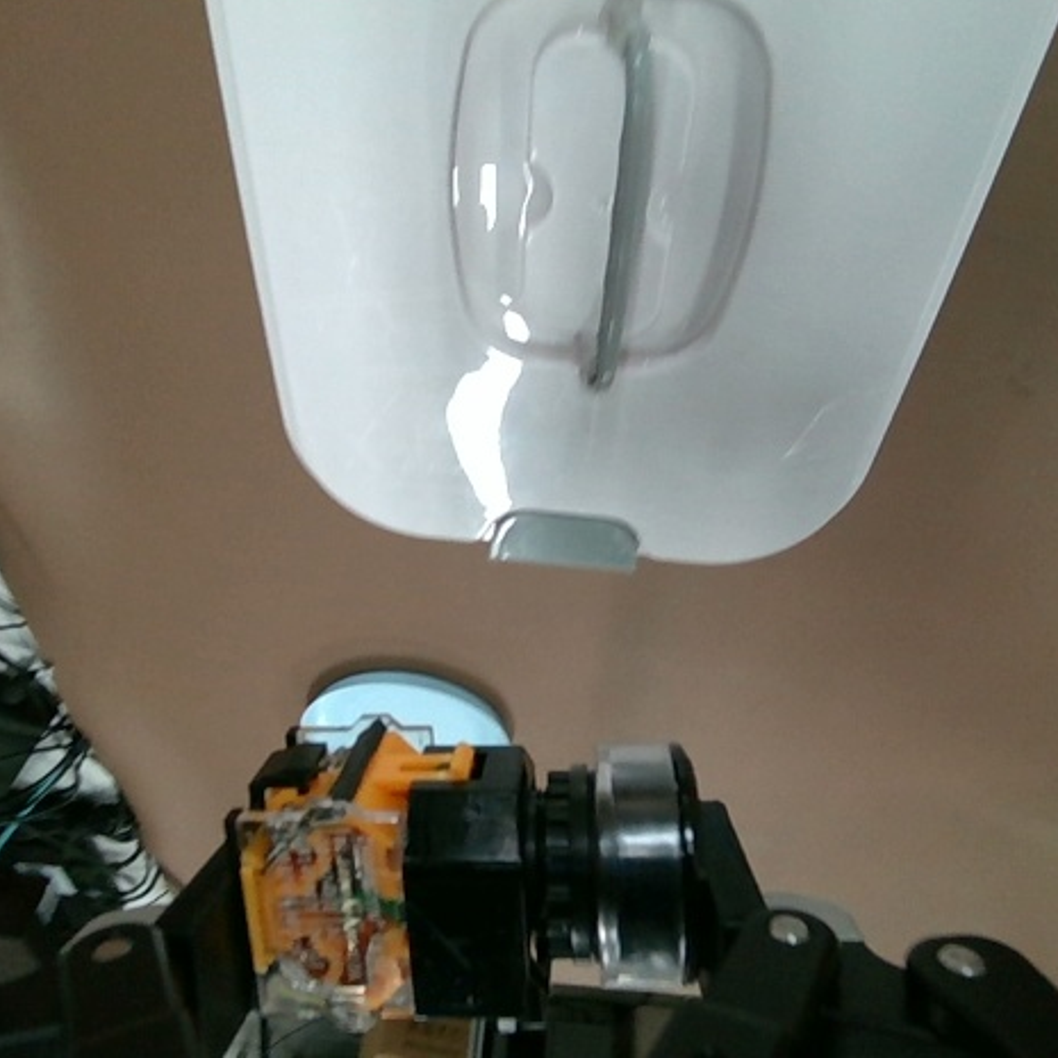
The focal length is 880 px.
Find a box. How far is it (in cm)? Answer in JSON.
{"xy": [378, 192], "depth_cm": 28.2}
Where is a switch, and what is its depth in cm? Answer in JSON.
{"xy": [460, 879], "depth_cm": 12.0}
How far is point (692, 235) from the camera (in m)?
0.287
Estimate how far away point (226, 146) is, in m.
0.430
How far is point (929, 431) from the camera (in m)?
0.518
